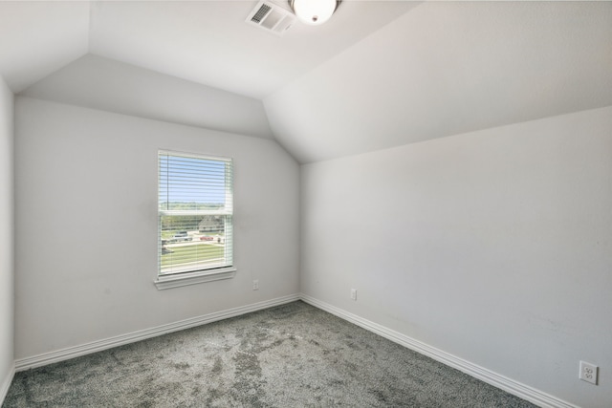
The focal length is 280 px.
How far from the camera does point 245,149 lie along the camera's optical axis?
356cm

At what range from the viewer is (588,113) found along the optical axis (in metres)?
1.77

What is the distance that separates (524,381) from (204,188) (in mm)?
3338

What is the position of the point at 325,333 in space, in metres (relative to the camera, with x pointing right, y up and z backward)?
(0.21, -1.37, -2.97)

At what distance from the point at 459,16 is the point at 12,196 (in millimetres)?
3414

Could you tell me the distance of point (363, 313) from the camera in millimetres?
3174

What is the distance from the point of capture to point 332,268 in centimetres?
360

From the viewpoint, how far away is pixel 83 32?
1.88m

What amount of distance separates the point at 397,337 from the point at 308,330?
3.01 feet

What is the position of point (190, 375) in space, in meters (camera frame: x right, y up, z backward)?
(-0.91, -1.36, -2.24)

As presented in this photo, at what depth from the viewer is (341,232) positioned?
3465 mm

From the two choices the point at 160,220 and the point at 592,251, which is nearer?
the point at 592,251

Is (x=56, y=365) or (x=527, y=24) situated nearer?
(x=527, y=24)

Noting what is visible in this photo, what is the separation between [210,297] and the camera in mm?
3283

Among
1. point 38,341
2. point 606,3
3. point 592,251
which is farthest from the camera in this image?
point 38,341

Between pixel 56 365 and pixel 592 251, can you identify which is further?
pixel 56 365

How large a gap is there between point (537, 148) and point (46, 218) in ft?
12.6

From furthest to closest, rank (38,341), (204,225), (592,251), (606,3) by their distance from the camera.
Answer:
(204,225) → (38,341) → (592,251) → (606,3)

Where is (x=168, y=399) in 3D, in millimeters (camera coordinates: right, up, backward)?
(-951, -1359, -1957)

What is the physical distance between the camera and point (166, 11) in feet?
5.70

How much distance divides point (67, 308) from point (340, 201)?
286 cm

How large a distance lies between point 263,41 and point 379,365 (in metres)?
2.72

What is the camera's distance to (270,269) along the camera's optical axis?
3.79 metres
